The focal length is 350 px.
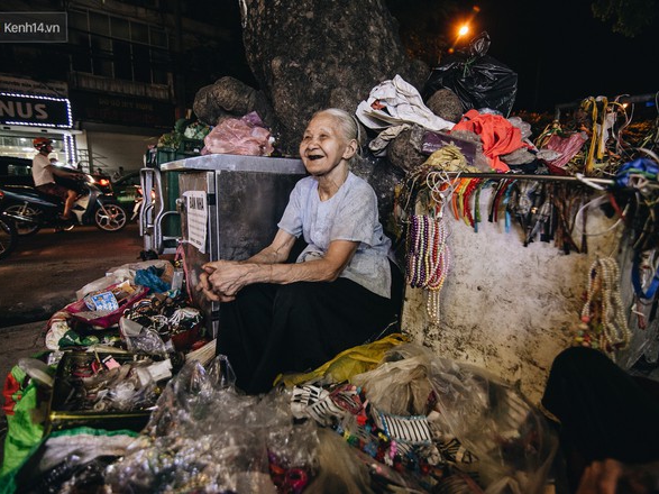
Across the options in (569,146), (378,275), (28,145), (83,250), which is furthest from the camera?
(28,145)

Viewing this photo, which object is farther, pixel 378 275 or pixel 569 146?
pixel 569 146

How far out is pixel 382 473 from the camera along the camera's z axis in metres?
1.42

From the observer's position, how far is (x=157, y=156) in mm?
4323

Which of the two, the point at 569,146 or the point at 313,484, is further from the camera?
the point at 569,146

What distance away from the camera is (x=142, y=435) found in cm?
149

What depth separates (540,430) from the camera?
1.52 meters

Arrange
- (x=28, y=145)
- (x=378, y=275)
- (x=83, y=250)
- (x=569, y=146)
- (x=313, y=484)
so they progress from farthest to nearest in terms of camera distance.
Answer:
(x=28, y=145) > (x=83, y=250) > (x=569, y=146) > (x=378, y=275) > (x=313, y=484)

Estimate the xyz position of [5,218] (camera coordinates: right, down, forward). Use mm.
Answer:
(-5427, -480, 5844)

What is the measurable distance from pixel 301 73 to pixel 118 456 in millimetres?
3394

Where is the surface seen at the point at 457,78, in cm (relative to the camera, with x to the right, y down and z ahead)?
(119, -157, 321)

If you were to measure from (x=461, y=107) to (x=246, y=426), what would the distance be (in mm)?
3066

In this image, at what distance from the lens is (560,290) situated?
64.5 inches

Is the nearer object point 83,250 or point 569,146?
point 569,146

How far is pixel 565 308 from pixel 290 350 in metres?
1.44

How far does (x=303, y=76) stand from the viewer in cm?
352

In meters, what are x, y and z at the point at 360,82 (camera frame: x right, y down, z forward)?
(0.31, -1.64, 3.47)

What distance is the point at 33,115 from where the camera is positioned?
1401cm

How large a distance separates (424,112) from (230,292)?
217 cm

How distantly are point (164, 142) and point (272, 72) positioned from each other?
181 cm

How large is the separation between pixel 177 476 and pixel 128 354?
3.66 ft

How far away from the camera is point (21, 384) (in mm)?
1883

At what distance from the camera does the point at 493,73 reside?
10.4 ft
